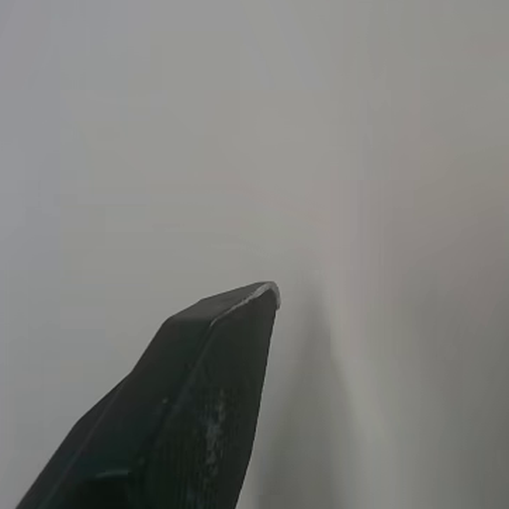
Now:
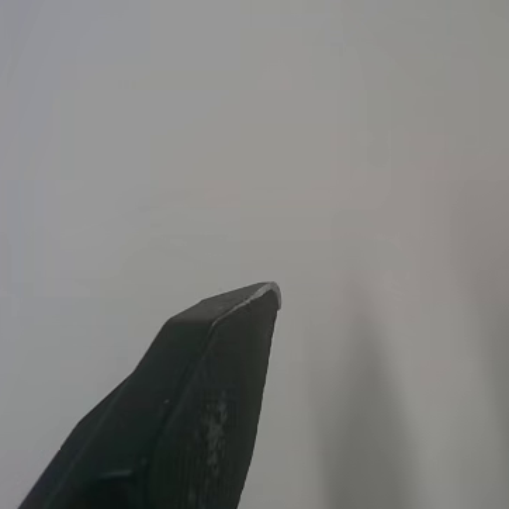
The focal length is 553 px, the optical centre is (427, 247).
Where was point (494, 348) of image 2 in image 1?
[434, 350]
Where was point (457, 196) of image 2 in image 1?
[397, 174]
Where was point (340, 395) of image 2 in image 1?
hidden
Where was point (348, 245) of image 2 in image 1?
[268, 227]
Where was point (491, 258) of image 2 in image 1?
[434, 246]
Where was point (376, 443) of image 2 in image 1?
[295, 461]
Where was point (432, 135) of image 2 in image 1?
[371, 103]
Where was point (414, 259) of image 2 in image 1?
[345, 246]
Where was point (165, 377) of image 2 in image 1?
on the gripper
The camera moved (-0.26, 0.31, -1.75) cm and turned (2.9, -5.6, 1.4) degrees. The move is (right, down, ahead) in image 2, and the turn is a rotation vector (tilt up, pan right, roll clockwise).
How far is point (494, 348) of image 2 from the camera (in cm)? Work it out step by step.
In image 1: (434, 350)
Lens distortion: small
With the camera's turn undone = (434, 350) rotated by (-2.9, 5.6, -1.4) degrees = (492, 379)
Disparity in y = 379 − 348 = 31 px
Pixels from centre = 379 − 247 = 132 px
Depth = (focal length × move down − pixels from centre × move ahead) / disparity = (553 × 0.31 − 132 × (-1.75)) / 31 = (171.43 − (-231)) / 31 = 402.43 / 31 = 13.0 cm
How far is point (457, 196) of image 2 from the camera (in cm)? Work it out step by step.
In image 1: (397, 174)
Lens distortion: small
With the camera's turn undone = (397, 174) rotated by (-2.9, 5.6, -1.4) degrees = (450, 202)
Disparity in x = 450 − 457 = -7 px, too small to triangulate
Depth by eye ≈ 14.3 cm
